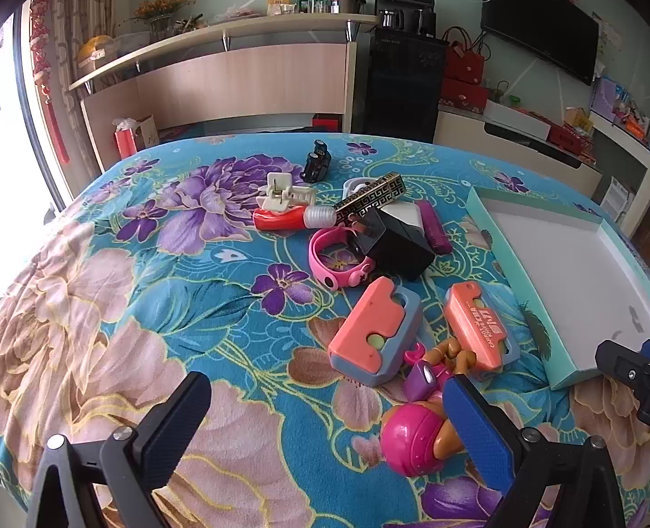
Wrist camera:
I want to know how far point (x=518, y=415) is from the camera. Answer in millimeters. About 129 mm.
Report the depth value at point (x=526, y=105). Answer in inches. About 49.0 in.
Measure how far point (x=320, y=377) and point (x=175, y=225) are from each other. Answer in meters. About 0.219 m.
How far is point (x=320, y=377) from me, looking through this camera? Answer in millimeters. About 155 mm.
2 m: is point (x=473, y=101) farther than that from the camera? No.
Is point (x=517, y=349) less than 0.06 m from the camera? No.
